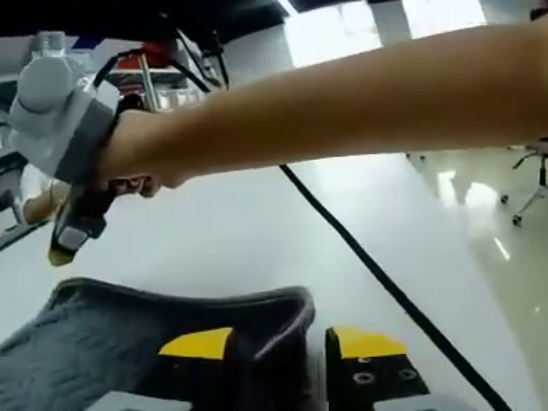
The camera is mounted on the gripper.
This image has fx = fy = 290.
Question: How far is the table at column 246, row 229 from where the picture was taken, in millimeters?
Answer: approx. 344 millimetres

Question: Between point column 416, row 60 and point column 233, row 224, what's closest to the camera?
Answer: point column 416, row 60

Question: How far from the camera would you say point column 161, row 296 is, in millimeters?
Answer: approx. 226 millimetres

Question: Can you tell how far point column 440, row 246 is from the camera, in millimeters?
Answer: approx. 206 millimetres

